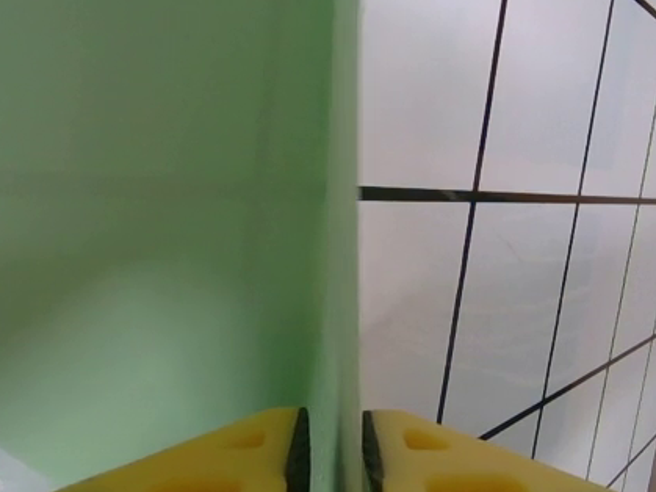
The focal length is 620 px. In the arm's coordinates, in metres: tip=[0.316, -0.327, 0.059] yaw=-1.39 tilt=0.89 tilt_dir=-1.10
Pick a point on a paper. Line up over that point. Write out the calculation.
Paper: at (111, 146)
Where the gripper would land: (151, 345)
Gap right in the image ~ -0.005 m
Gap up in the image ~ 0.041 m
Image right, in the arm's axes = (cos(yaw), sin(yaw)) = (cos(-1.39), sin(-1.39)) = (0.180, -0.984)
Image up, in the arm's axes = (-sin(yaw), cos(yaw)) = (0.984, 0.180)
Move = gap right * image right + gap up * image up = -0.005 * (0.180, -0.984) + 0.041 * (0.984, 0.180) = (0.039, 0.012) m
Goal = tip + move = (0.316, -0.327) + (0.039, 0.012) = (0.355, -0.315) m
Distance to move = sqrt(0.039**2 + 0.012**2) = 0.041 m
Lined up to begin with (within 0.02 m)? 0.041 >= 0.02, so no
